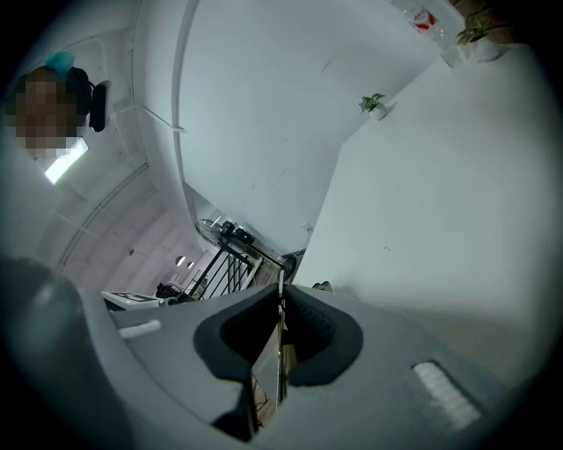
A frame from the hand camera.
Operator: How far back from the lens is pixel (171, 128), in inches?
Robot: 37.6 in
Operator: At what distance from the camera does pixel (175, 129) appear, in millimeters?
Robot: 965 mm
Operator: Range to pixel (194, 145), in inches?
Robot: 43.6 in
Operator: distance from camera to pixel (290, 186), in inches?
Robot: 40.5 in
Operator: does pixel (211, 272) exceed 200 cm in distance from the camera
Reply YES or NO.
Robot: YES
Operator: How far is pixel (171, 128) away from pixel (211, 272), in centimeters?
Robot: 278.6 cm
